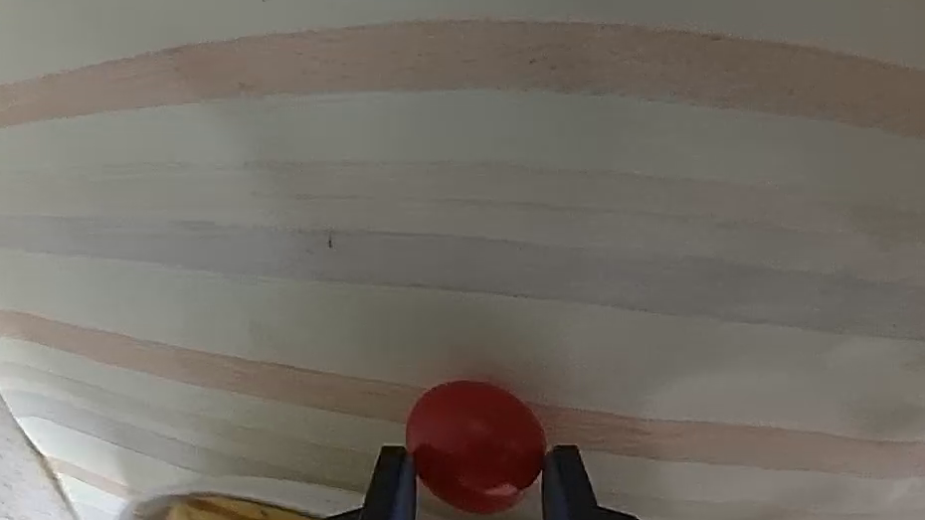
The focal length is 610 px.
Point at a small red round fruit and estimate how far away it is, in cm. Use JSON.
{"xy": [475, 444], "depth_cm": 12.0}
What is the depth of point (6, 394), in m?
0.190
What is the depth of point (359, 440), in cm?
14.5
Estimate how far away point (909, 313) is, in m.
0.095
